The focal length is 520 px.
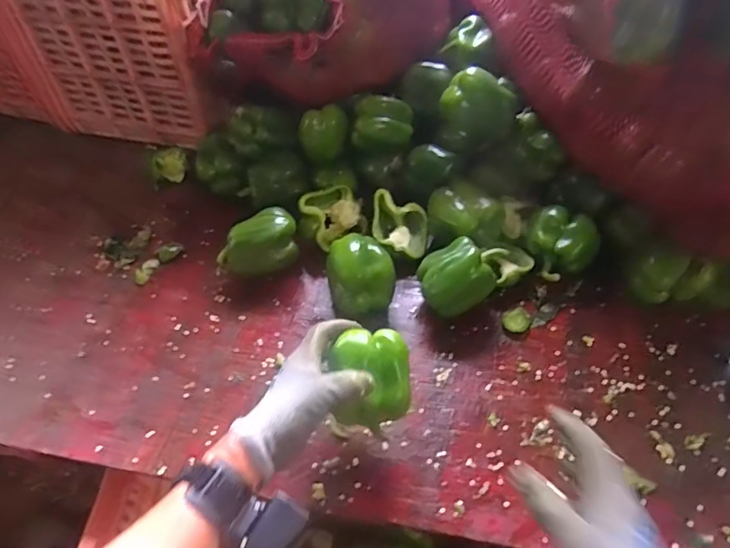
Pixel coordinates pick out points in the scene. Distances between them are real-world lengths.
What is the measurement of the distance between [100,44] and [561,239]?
0.703 m

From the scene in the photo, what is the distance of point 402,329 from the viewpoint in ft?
2.040

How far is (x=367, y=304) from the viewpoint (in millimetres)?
612

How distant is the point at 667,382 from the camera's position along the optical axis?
0.575 metres

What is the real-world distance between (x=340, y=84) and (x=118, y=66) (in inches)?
13.73

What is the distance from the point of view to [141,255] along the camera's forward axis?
706 millimetres

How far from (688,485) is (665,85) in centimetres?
40.1

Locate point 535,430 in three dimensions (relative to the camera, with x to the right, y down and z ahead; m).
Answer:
(0.175, 0.161, 0.537)

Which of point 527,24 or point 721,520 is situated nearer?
point 721,520

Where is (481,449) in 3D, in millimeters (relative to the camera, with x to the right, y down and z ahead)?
(117, 176, 525)

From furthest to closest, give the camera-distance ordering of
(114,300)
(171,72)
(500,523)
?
(171,72), (114,300), (500,523)

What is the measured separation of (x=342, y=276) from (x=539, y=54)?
0.374 m

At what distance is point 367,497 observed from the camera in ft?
1.625

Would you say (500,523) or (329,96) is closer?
(500,523)

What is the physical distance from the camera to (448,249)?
2.001ft

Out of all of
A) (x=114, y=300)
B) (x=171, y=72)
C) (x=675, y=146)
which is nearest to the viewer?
(x=675, y=146)

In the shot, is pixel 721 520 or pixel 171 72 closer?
pixel 721 520

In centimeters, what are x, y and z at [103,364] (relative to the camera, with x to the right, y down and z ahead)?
(-29.7, 10.3, 59.2)

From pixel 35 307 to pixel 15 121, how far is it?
48.3 centimetres

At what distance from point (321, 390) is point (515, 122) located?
0.457 m

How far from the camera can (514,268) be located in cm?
65.4

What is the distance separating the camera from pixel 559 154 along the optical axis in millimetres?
674

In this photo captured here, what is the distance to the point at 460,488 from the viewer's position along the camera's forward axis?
0.500m
